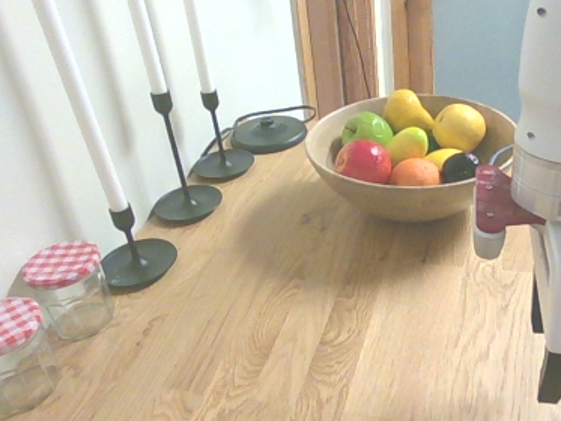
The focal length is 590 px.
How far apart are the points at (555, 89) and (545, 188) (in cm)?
7.4
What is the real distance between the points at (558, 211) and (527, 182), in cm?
3.0
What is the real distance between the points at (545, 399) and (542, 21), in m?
0.312
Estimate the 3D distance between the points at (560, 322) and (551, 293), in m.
0.020
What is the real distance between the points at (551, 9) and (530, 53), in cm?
3.3
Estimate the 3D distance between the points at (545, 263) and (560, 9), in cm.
18.5
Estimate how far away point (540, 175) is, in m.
0.422
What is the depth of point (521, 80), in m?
0.418
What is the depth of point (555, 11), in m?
0.375
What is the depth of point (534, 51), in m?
0.396
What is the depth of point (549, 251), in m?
0.417
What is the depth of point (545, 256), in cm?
45.3
